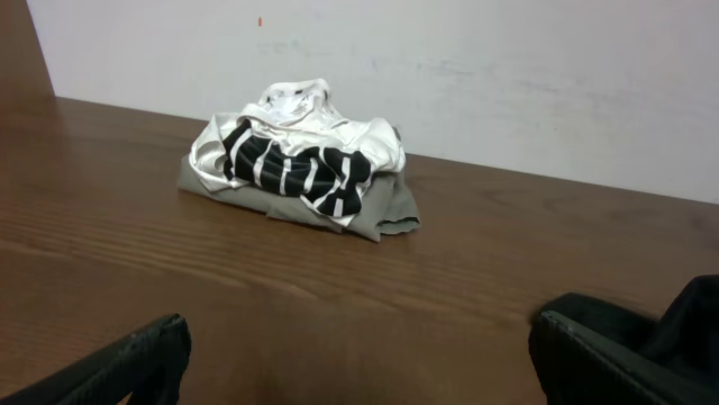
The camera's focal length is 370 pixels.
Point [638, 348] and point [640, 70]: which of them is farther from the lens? point [640, 70]
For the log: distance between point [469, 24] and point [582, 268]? 356 mm
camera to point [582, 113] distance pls 568 mm
